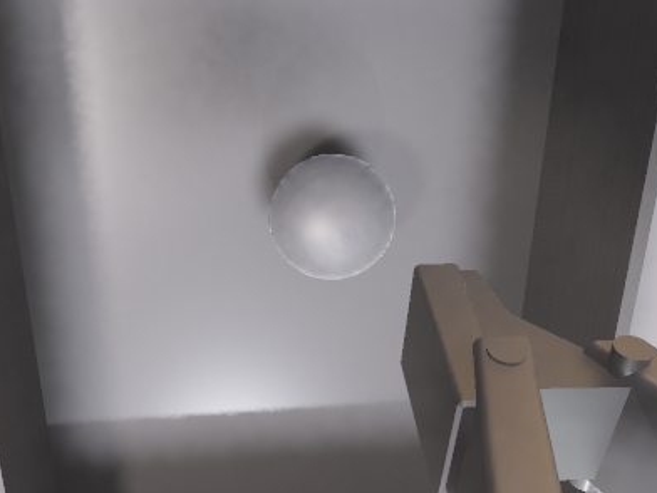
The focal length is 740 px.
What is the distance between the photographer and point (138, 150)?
237 mm

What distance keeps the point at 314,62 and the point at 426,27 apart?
37 mm

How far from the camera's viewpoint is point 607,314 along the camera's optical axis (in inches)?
8.96

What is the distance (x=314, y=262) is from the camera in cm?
22.3

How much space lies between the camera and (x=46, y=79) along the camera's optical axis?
0.224 meters

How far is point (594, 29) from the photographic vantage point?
0.749 feet

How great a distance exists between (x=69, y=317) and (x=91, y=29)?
10.0 centimetres

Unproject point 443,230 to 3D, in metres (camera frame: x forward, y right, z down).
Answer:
(0.267, 0.040, -0.006)

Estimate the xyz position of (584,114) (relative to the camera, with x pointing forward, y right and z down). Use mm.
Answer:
(236, 77, -40)

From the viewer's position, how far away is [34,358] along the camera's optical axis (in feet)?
0.835

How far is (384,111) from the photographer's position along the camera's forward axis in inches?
9.74

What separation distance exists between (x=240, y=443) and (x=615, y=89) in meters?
0.180

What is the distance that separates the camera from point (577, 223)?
243 mm
